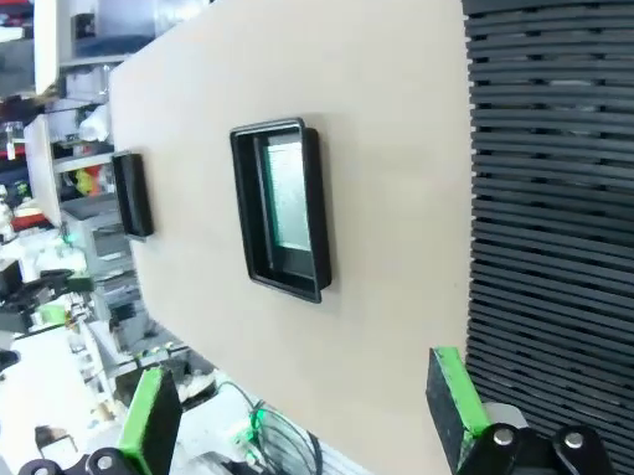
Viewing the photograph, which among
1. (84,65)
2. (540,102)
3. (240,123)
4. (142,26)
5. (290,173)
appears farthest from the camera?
(142,26)

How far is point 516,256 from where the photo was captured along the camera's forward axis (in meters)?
0.292

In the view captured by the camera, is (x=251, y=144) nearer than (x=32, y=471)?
No

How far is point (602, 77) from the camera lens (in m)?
0.216

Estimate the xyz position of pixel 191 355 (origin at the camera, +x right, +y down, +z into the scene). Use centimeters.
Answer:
(-91.6, 85.6, 312.4)

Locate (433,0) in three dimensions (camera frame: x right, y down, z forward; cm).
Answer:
(9.0, -18.6, 31.1)

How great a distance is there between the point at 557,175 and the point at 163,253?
0.761 metres

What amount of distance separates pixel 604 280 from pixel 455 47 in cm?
19.8

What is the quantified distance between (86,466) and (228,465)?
50.68 inches

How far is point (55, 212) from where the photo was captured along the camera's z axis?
6.989ft

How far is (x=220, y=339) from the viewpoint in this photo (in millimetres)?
747

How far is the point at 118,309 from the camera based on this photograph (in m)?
2.591

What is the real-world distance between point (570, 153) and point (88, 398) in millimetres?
2682

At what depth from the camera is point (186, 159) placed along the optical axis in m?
0.686

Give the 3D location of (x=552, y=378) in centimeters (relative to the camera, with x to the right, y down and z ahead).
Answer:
(17.1, 10.2, 28.5)

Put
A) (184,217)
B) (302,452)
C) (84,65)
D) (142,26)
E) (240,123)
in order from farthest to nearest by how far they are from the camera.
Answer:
(142,26) → (84,65) → (302,452) → (184,217) → (240,123)

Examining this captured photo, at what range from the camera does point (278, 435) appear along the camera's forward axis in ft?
3.166

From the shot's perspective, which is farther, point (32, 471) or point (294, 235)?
point (294, 235)

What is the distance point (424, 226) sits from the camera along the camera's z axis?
1.218ft

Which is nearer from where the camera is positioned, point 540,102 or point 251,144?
point 540,102

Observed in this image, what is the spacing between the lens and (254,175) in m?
0.531

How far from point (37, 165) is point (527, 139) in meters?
2.735

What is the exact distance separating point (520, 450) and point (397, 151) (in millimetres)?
311
